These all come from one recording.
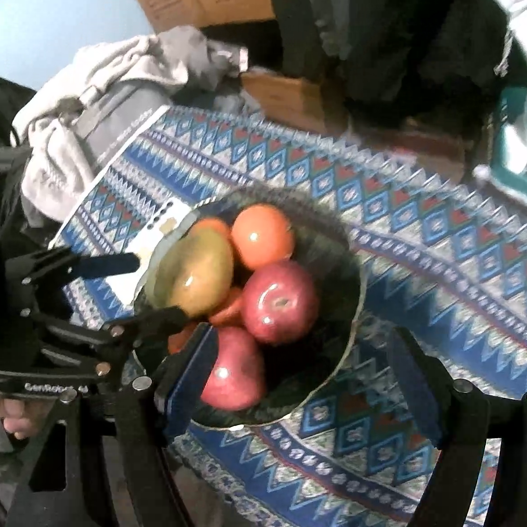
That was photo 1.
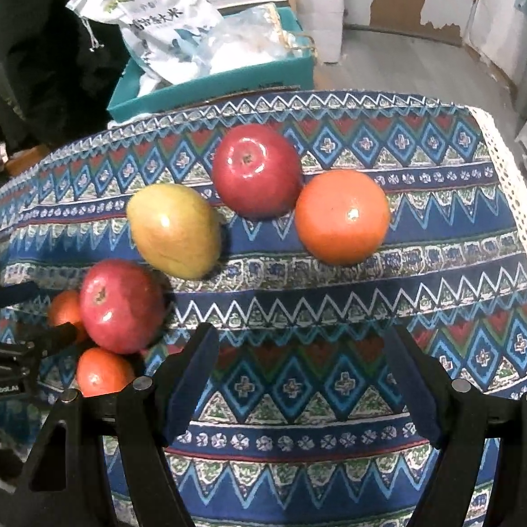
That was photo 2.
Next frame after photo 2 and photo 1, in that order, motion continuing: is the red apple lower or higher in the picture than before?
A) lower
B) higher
A) lower
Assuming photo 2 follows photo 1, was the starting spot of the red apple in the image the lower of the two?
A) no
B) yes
B) yes
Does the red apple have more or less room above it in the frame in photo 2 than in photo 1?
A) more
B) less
B) less
